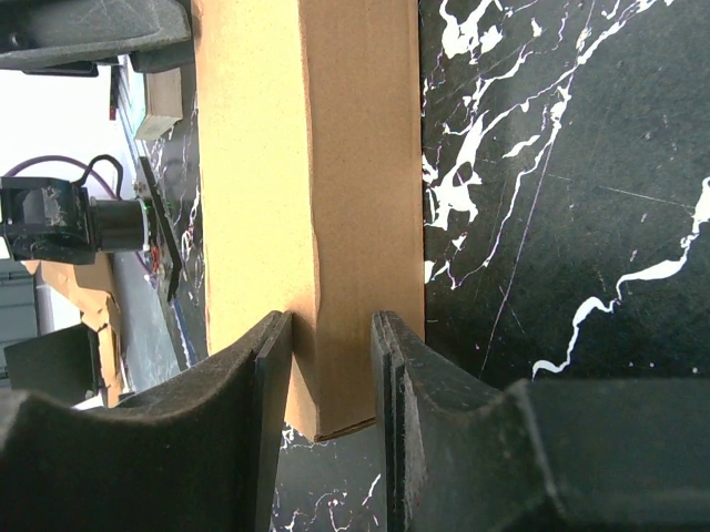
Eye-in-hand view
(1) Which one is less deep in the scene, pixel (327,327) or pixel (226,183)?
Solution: pixel (327,327)
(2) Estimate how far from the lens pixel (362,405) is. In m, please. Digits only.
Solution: 0.147
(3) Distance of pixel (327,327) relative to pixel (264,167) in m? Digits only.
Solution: 0.060
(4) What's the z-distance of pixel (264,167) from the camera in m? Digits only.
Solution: 0.151
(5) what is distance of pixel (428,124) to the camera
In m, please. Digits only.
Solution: 0.157
